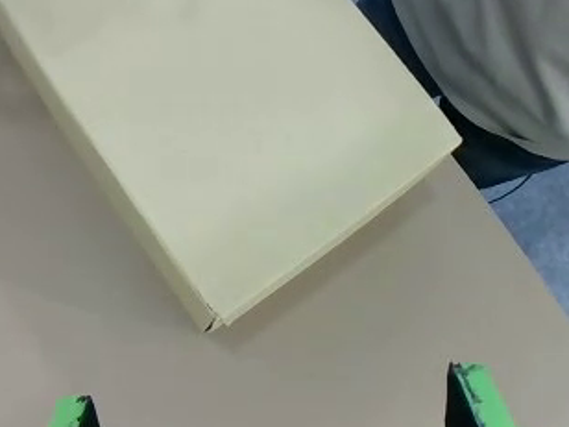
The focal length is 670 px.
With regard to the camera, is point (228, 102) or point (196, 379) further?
point (196, 379)

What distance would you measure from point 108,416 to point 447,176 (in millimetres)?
353

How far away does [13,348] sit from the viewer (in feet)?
1.612

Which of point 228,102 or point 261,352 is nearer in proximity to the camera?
point 228,102

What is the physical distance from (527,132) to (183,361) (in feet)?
1.517

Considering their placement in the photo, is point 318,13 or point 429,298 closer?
point 318,13

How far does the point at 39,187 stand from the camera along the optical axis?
0.527m

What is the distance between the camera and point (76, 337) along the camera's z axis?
0.503 meters

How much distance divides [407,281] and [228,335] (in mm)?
156

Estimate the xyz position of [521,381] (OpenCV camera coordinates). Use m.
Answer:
(0.207, 0.149, 0.557)

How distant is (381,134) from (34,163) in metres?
0.283

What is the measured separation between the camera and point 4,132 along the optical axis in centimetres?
53.3

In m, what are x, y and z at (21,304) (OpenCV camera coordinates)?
(-0.206, 0.073, 0.501)

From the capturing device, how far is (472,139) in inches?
32.81

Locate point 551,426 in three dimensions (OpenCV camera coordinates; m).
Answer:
(0.237, 0.191, 0.551)

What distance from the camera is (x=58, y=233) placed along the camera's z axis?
20.48 inches

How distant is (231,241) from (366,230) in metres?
0.178

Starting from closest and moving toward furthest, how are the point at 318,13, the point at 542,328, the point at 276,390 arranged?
the point at 318,13 → the point at 276,390 → the point at 542,328

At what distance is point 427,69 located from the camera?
783 mm

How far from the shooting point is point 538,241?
157.5cm

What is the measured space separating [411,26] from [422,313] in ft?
1.231

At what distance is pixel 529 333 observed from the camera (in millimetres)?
569

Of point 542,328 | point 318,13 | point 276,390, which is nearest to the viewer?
point 318,13
